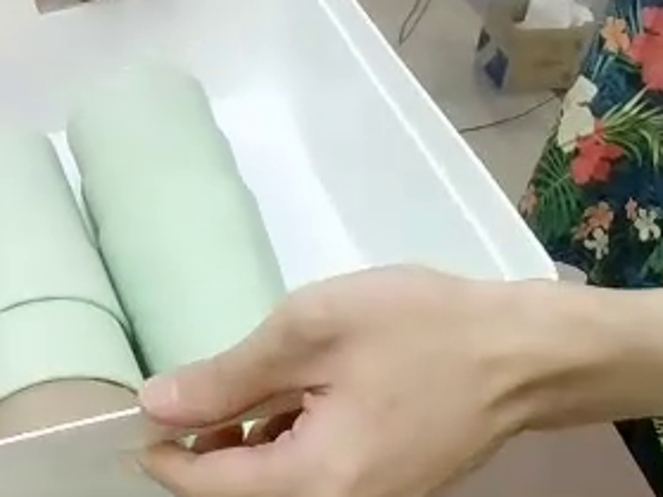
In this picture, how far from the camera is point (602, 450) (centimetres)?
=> 58.8 centimetres
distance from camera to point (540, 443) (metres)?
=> 0.588 metres
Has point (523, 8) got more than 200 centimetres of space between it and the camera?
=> yes
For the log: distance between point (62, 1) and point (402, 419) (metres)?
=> 0.406 metres
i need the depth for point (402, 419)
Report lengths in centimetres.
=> 25.7 centimetres
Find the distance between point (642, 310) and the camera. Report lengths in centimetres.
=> 27.8 centimetres
